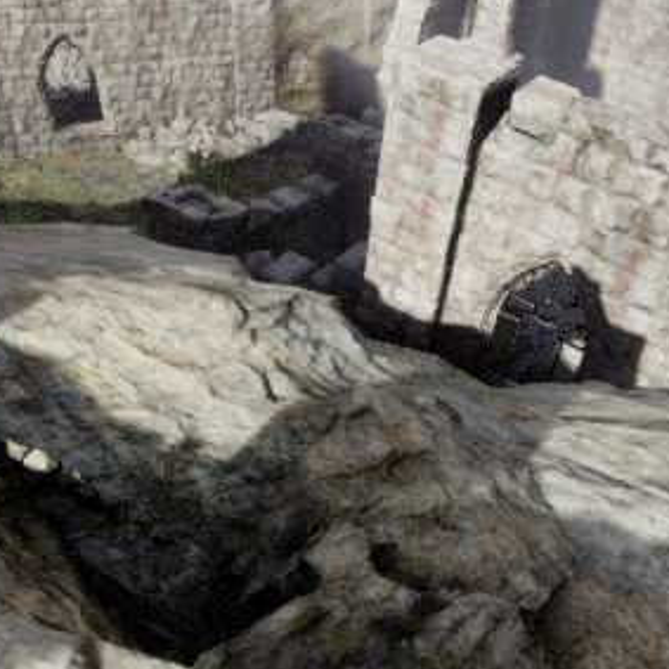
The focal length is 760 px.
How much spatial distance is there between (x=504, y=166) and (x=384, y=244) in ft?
7.52

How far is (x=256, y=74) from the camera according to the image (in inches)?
1049

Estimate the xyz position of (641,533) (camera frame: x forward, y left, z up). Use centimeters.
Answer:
(485, -209, -134)

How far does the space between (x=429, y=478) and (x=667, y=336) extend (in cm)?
673

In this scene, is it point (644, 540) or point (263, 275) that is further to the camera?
point (263, 275)

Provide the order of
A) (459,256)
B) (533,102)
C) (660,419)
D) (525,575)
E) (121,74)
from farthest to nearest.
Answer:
(121,74) → (459,256) → (533,102) → (660,419) → (525,575)

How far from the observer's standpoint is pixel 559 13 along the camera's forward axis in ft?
84.1

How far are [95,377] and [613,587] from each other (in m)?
3.96

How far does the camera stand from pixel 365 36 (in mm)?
27337

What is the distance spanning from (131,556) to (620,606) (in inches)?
118

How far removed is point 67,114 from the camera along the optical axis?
28734 millimetres

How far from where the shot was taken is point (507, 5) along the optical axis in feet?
62.4

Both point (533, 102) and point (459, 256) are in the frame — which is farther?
point (459, 256)

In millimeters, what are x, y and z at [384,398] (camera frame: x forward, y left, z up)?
(4653, -329, -399)

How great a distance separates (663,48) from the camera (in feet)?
83.9

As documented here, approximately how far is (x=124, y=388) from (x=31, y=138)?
22172mm

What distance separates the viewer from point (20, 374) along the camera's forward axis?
5.81 meters

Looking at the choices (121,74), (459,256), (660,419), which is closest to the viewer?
(660,419)

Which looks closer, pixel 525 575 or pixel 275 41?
pixel 525 575

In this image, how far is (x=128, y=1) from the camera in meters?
24.1

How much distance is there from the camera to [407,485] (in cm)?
435

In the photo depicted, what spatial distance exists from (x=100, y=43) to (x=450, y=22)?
1133 centimetres

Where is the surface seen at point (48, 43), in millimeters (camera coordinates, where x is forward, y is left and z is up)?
(23981, 8281, 8564)
